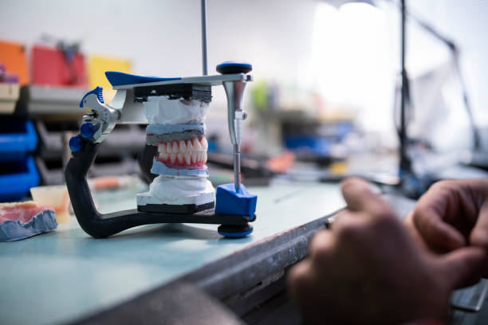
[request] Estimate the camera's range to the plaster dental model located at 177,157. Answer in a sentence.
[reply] The camera depth at the plaster dental model located at 177,157 is 0.473 m.
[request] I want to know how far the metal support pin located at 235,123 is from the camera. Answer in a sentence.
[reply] Looking through the camera, the metal support pin located at 235,123 is about 0.450 m away.
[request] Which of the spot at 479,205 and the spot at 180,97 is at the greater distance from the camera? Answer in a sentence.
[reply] For the spot at 479,205 versus the spot at 180,97, the deeper object is the spot at 180,97.
